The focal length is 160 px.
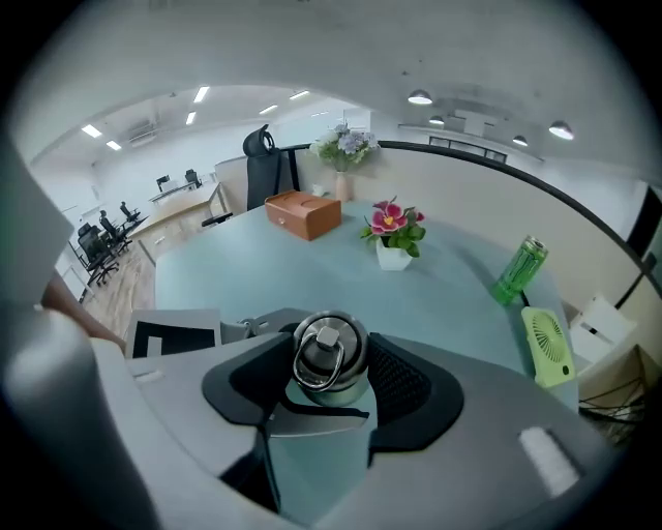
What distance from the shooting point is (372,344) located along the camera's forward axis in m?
0.081

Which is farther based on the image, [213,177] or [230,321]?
[213,177]

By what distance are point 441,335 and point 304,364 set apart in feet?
0.821

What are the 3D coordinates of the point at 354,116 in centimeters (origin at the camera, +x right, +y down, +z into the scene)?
(65.5, -444.2, 378.1)

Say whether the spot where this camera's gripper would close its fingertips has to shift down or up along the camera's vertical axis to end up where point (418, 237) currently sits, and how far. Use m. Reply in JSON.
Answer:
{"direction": "up", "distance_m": 0.093}

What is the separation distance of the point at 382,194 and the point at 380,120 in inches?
219.47

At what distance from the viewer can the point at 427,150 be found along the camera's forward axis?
17.13 inches

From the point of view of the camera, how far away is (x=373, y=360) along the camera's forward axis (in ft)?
0.262

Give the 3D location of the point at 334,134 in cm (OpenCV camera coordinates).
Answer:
(0.6, -48.3, 50.2)

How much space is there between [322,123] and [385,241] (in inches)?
211.68

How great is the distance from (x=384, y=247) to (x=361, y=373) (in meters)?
0.249

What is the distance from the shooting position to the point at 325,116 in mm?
3604

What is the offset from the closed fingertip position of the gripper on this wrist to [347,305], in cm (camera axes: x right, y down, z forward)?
(3.2, 3.1, 17.0)

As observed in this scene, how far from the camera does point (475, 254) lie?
0.379 m

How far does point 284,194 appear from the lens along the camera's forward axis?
0.570 meters

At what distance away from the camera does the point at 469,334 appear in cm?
20.7

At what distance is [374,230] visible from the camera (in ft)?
0.896

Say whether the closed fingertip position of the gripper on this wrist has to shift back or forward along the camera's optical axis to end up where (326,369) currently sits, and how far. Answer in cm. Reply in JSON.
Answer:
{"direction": "back", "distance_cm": 3.0}

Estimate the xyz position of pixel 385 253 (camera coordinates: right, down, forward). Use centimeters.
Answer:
(10.6, -1.4, 30.5)

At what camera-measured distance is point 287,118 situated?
3.996 metres

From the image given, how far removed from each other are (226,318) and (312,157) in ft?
2.660

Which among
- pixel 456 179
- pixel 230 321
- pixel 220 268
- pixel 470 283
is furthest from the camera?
pixel 456 179

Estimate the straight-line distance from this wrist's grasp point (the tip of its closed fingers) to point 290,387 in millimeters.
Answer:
146

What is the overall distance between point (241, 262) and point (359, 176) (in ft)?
1.951

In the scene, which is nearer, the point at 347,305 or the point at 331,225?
the point at 347,305

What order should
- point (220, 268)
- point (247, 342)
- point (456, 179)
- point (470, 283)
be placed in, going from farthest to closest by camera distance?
1. point (456, 179)
2. point (220, 268)
3. point (470, 283)
4. point (247, 342)

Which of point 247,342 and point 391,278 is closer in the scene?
point 247,342
